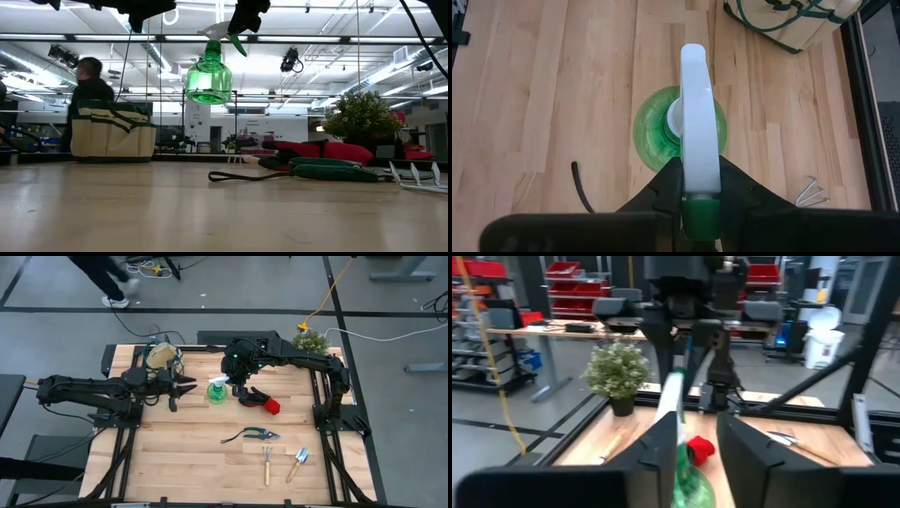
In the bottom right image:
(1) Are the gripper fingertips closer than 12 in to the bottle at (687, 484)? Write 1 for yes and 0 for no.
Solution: 1
